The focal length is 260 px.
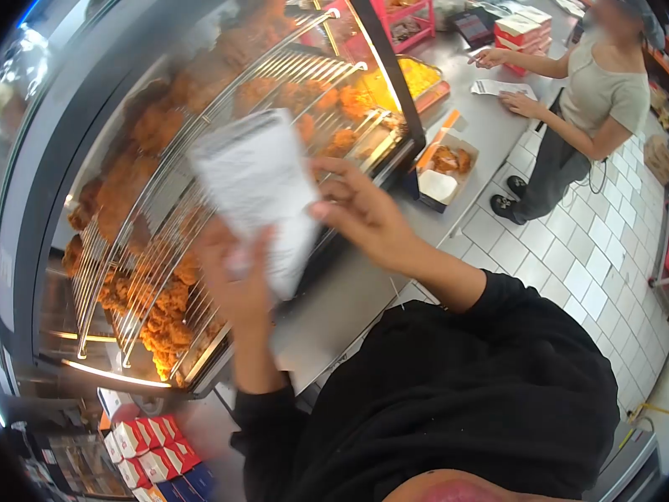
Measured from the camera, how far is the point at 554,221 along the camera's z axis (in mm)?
1146

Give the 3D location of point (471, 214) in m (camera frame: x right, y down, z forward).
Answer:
(0.777, -0.204, 1.311)

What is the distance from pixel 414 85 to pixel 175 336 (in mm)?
937

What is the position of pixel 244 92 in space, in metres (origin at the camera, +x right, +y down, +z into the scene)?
(-0.182, -0.309, 0.416)

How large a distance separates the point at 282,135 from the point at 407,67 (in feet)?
2.455

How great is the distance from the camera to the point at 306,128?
0.519 metres

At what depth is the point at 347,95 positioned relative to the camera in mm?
490

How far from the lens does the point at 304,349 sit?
0.682 metres

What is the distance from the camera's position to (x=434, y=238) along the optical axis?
0.595m

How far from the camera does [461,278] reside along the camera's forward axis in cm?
26.2

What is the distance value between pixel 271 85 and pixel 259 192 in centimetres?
35.9

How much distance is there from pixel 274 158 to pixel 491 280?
0.964 ft

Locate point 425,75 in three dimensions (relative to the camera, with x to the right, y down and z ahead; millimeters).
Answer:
(280, -553, 634)

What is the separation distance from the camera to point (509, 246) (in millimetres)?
1218

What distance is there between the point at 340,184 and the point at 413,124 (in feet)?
1.102

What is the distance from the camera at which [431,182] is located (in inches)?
21.49

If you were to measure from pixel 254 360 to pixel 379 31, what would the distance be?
20.01 inches

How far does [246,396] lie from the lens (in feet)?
1.080
